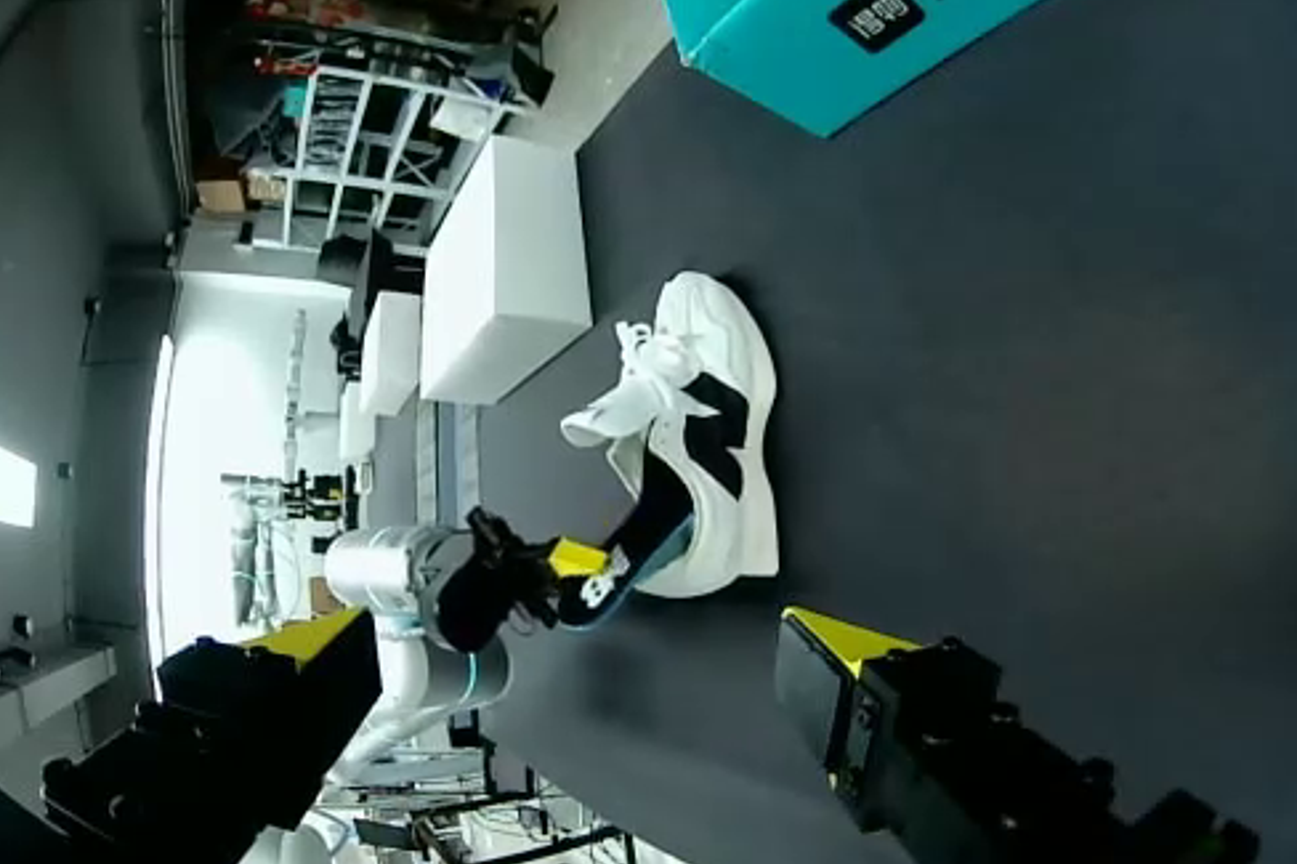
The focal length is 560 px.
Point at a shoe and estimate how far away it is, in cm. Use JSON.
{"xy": [684, 418], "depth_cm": 43.5}
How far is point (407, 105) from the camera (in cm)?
334.6
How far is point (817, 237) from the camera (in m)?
0.417
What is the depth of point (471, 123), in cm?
325.4
